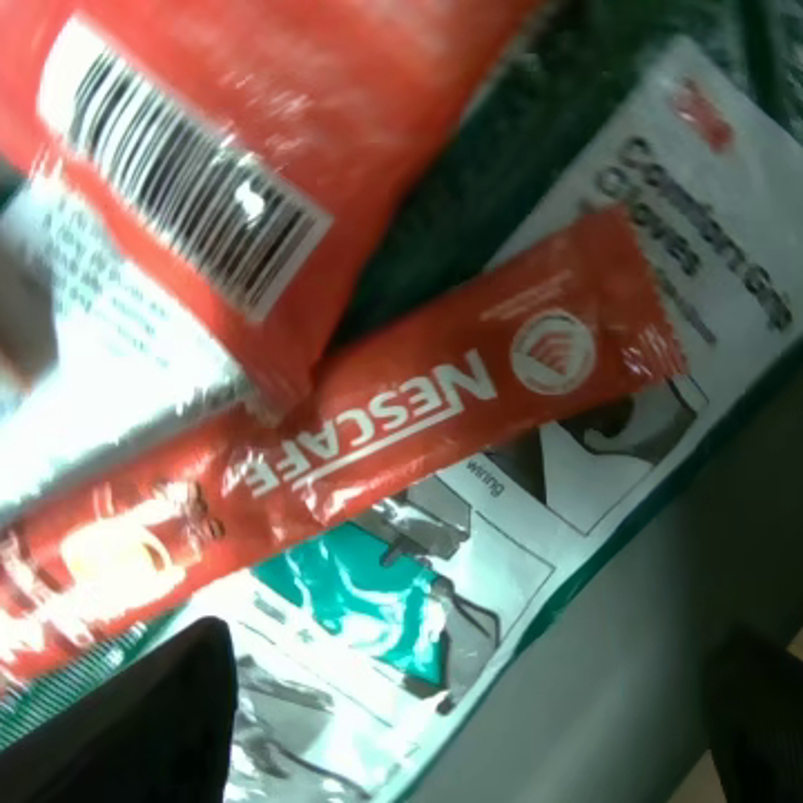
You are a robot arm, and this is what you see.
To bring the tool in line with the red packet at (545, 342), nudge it right.
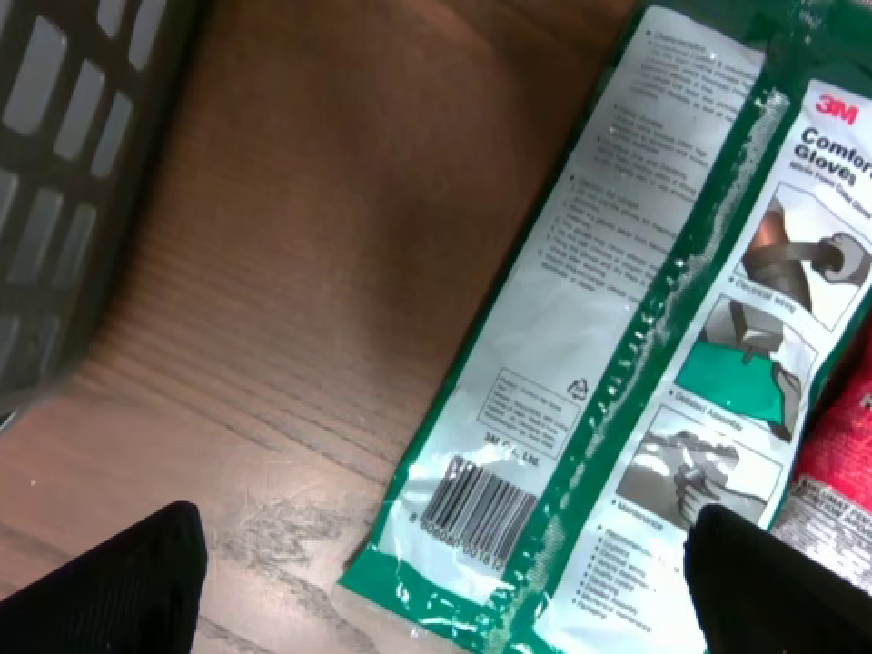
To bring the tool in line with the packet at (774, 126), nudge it right.
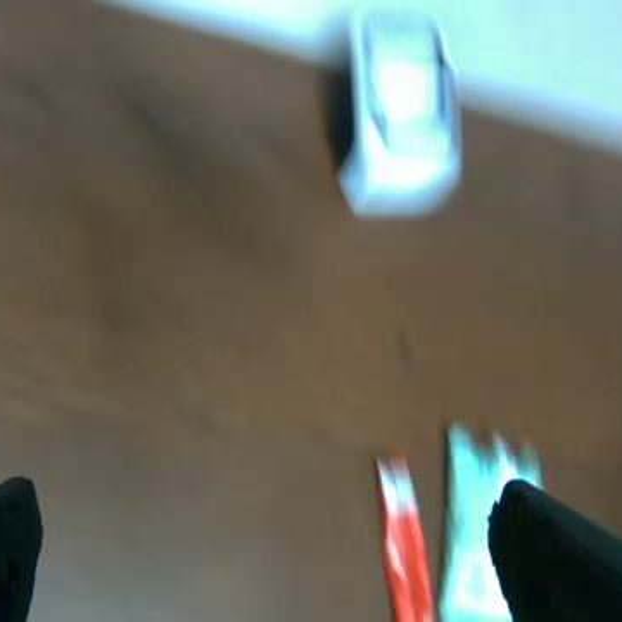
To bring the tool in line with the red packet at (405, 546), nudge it right.
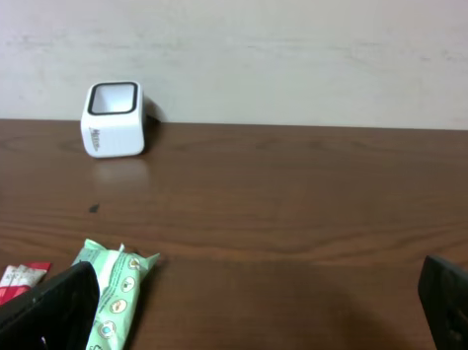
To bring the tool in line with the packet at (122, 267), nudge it left.
